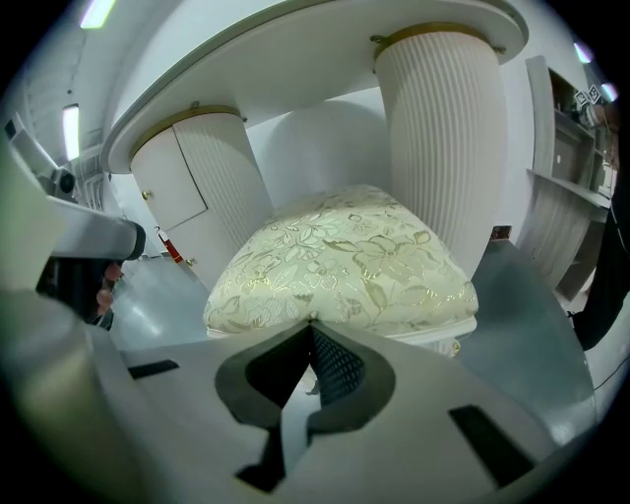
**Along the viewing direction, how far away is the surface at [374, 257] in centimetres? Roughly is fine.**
12 cm

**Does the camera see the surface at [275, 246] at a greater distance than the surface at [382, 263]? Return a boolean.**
true

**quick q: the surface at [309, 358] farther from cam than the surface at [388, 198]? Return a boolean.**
false

